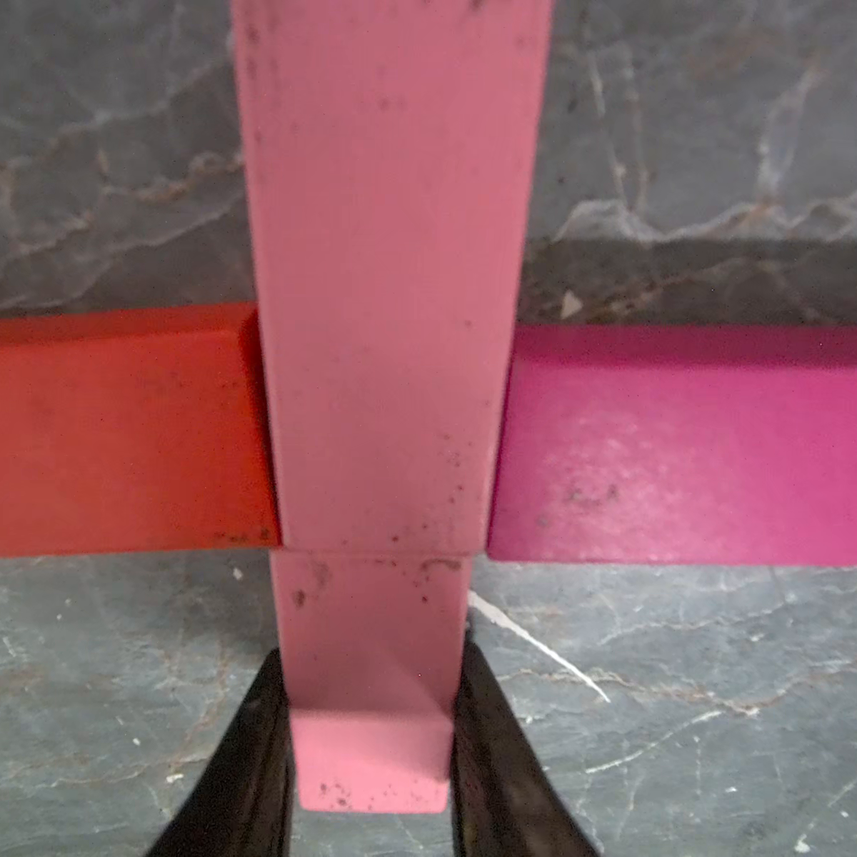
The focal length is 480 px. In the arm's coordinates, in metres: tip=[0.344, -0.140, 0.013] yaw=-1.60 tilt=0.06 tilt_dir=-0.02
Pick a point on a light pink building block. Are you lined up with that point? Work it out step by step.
Light pink building block: pixel (373, 763)
Spot straight below the gripper: (374, 680)
Gap right in the picture ≈ 0.000 m
Gap up in the picture ≈ -0.002 m
Picture right, in the arm's axes = (cos(yaw), sin(yaw)) = (cos(-1.60), sin(-1.60)) = (-0.029, -1.000)
Picture up, in the arm's axes = (-sin(yaw), cos(yaw)) = (1.000, -0.029)
Move = gap right × picture right + gap up × picture up = 0.000 × (-0.029, -1.000) + (-0.002) × (1.000, -0.029) = (-0.002, 0.000) m
Target = tip + move = (0.344, -0.140) + (-0.002, 0.000) = (0.342, -0.140) m
Distance to move = √((-0.002)² + 0.000²) = 0.002 m
Lined up (within 0.02 m)? 0.002 < 0.02, so yes
